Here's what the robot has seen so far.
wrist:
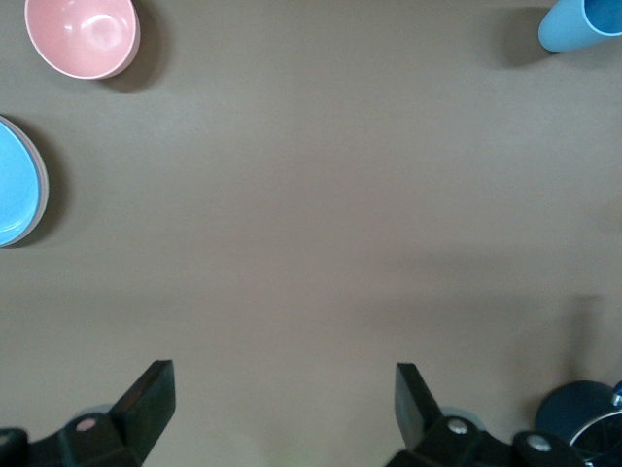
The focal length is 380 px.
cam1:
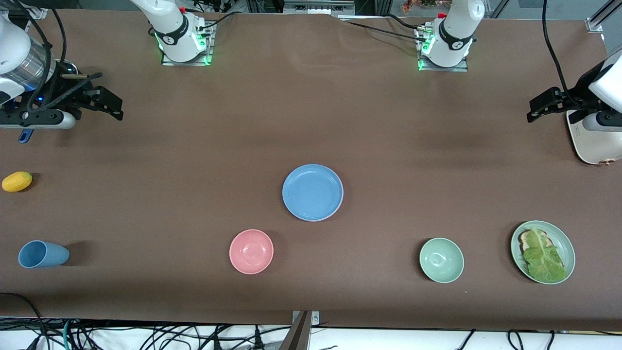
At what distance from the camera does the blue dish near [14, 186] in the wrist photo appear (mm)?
547 mm.
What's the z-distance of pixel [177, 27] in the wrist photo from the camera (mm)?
513 mm.
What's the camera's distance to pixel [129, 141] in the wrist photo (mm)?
543 mm.
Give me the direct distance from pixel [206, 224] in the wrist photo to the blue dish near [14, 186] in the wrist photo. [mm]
284 mm.
